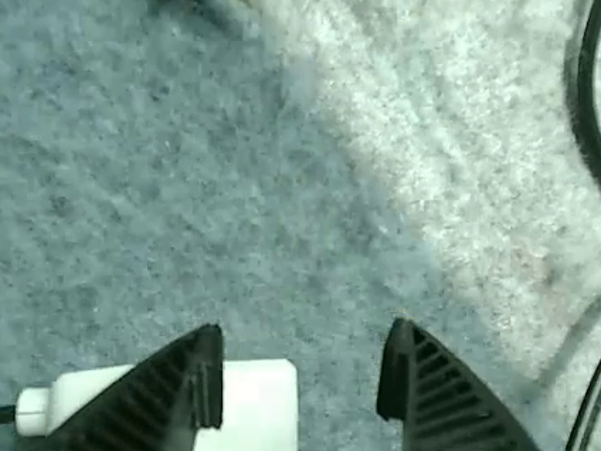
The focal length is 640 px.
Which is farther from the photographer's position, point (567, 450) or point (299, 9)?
point (567, 450)

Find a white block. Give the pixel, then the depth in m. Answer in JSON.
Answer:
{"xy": [240, 414], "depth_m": 0.141}

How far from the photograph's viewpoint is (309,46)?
0.149 metres

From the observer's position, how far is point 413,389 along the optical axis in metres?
0.107

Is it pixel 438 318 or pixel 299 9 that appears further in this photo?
pixel 438 318

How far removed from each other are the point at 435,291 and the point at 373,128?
0.045 m

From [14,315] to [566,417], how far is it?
148mm

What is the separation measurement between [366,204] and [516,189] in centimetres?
4.0

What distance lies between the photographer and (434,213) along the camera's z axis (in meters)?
0.163

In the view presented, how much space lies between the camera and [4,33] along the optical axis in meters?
0.135

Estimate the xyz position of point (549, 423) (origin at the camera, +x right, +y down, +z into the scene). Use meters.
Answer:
(0.069, 0.055, 0.180)

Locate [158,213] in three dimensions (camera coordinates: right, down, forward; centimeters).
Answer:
(-3.3, -0.3, 14.8)

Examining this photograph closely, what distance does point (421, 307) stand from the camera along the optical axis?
0.166 metres

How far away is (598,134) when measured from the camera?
0.168 metres

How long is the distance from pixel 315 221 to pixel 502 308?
0.057m

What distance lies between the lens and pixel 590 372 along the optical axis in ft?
0.592

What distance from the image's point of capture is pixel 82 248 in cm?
14.6
